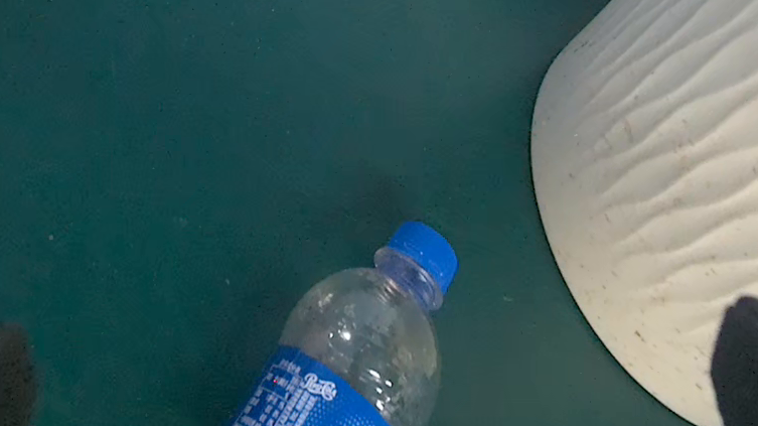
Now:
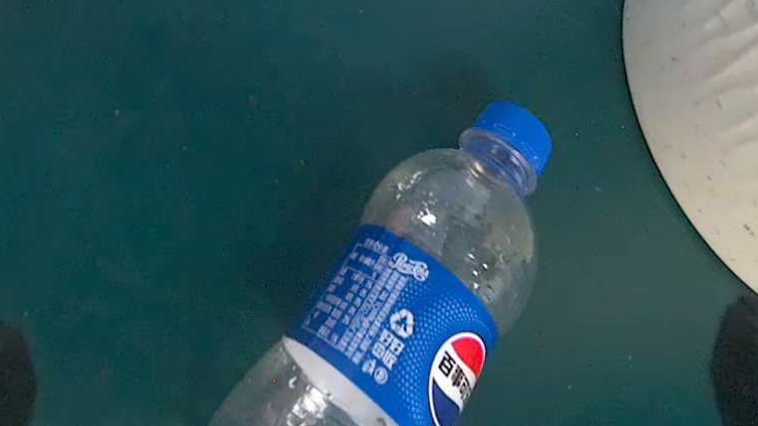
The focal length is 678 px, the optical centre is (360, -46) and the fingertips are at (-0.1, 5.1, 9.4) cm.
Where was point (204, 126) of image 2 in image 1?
[135, 249]
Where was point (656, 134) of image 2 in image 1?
[560, 244]
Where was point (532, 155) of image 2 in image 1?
[438, 273]
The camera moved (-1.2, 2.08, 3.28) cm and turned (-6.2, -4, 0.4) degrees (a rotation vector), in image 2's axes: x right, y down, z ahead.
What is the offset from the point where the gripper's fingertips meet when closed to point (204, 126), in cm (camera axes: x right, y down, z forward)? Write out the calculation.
Match in image 1: (135, 249)
Lens distortion: small, but non-square pixels can throw off triangulation
Estimated depth ≈ 26.1 cm
Right of the camera ≈ -6.0 cm
Down from the camera ≈ 6.1 cm
Offset = (right, down, depth) - fingertips = (-6.0, 6.1, 26.1) - (-0.1, 5.1, 9.4) = (-5.9, 1.0, 16.7) cm
Between the fingers? no
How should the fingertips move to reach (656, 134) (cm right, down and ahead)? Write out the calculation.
Match in image 1: (560, 244)
Lens distortion: small
With the camera's turn undone = (560, 244) rotated by (6.2, 4, -0.4) degrees = (605, 165)
Shift in x = 605 - 656 = -51 px
Pixels from centre = 605 - 360 = 245 px
Depth = (focal length × move right - pixels from centre × move ahead) / shift = (678 × (-1.2) - 245 × 3.28) / (-51) = (-813.6 - 803.6) / (-51) = -1617.2 / (-51) = 31.7 cm
Right of the camera ≈ 13.9 cm
Down from the camera ≈ 7.8 cm
Offset = (right, down, depth) - fingertips = (13.9, 7.8, 31.7) - (-0.1, 5.1, 9.4) = (14.0, 2.7, 22.3) cm
Between the fingers? no
